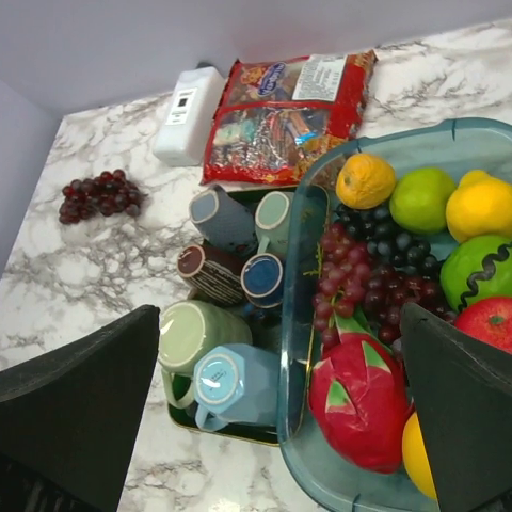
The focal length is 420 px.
Prompt: If detections are sorted by top-left-origin y in ascending order, which comes first, the handle at pixel (203, 420) or the pale green mug at pixel (193, 325)? Answer in JSON.
Response: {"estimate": "the pale green mug"}

Prompt: To drag a selection box from the center of the handle at pixel (203, 420) to the center of the pale green mug at pixel (193, 325) in top-origin pixel coordinates, would the y displacement be positive or negative? Answer in JSON.
Response: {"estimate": "negative"}

Prompt: To bring the pale green mug at pixel (193, 325) and the gripper together by moving only the pale green mug at pixel (193, 325), which way should it go in the camera view: right or left? Answer in JSON.
Response: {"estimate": "right"}

